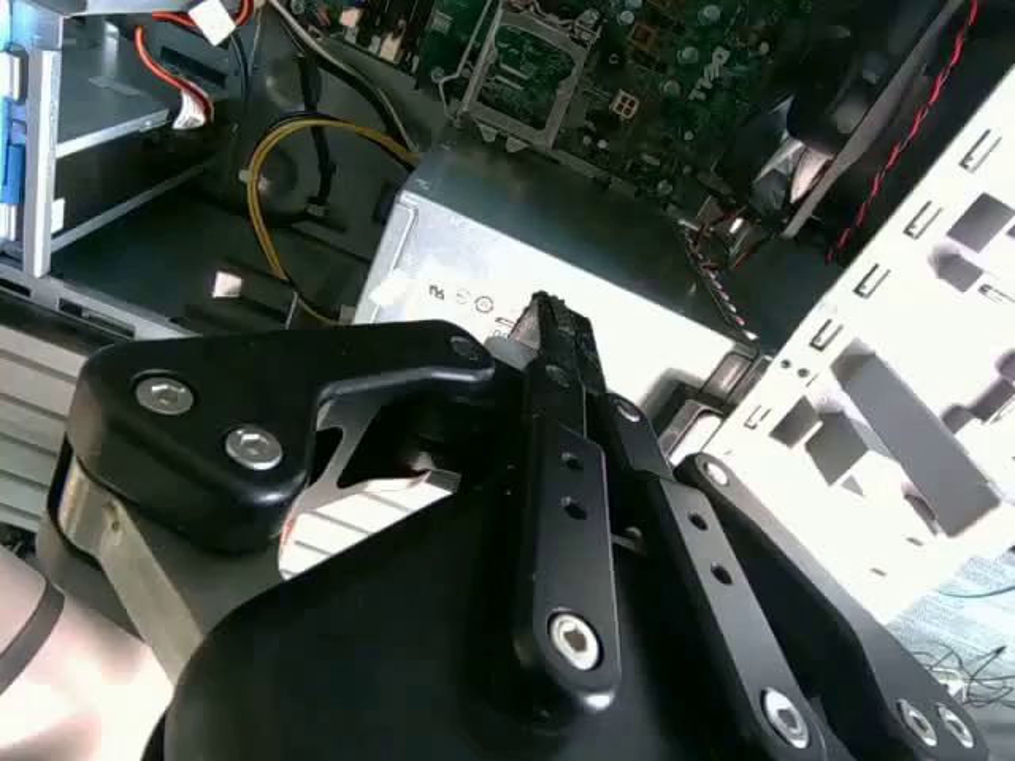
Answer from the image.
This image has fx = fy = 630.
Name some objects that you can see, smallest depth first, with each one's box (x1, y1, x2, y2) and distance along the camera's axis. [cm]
- yellow cable: [246, 117, 419, 325]; 28.1 cm
- black cable: [228, 32, 252, 116]; 31.2 cm
- green motherboard: [316, 0, 817, 211]; 31.4 cm
- black cable: [298, 54, 336, 206]; 34.8 cm
- black cable: [912, 644, 1015, 709]; 202.6 cm

